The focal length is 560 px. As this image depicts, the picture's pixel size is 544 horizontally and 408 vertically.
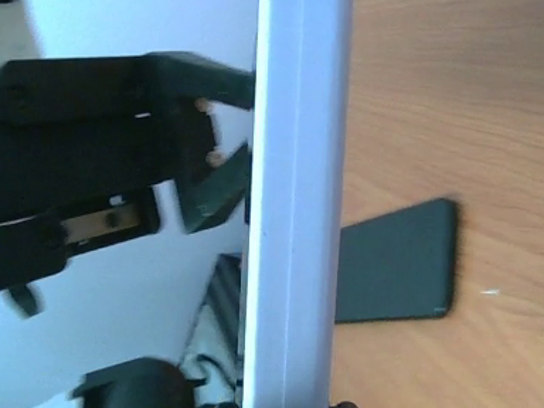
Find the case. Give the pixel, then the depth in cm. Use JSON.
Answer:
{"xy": [293, 208], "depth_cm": 7.0}

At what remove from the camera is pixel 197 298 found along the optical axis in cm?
71.0

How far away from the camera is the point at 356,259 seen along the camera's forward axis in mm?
389

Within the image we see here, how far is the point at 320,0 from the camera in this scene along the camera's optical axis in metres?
0.07

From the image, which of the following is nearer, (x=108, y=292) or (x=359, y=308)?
(x=359, y=308)

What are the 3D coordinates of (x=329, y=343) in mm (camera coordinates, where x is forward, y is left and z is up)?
(72, -8, -18)

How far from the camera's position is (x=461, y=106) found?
1.121 ft

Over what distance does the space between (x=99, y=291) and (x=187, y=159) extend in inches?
20.53

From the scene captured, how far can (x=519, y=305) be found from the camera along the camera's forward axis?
0.26 metres

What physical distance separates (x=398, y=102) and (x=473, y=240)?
0.14 m

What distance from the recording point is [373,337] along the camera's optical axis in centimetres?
36.1

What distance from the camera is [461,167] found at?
32.7 centimetres

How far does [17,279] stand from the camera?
171mm

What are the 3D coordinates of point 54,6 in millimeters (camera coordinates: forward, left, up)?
(566, 218, 198)

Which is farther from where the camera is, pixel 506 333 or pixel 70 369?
pixel 70 369

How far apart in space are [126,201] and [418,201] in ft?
0.68

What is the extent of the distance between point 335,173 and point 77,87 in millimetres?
142

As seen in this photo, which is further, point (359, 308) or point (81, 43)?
point (81, 43)
